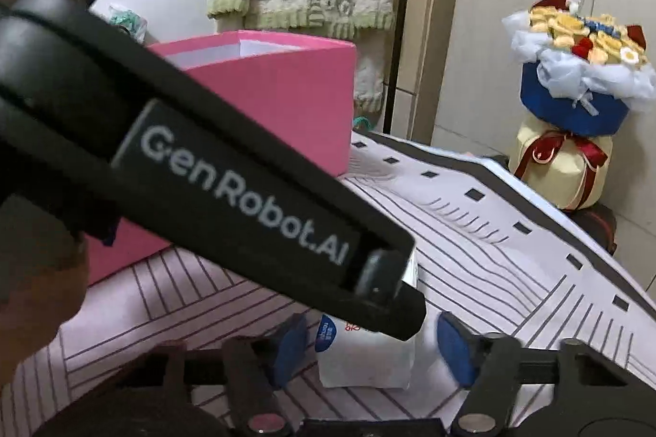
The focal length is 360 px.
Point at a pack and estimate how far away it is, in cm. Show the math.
Position in the image: (366, 363)
Edge pixels: (314, 348), (411, 371)
Span in the image = √((411 - 314)² + (371 - 348)²) = 100 px
True span ≈ 4.0 cm
Distance from the camera = focal length · true span / span in the image = 360 · 4.0 / 100 = 14.4 cm
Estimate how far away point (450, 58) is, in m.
0.83
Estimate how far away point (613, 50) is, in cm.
37.7
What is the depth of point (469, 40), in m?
0.77
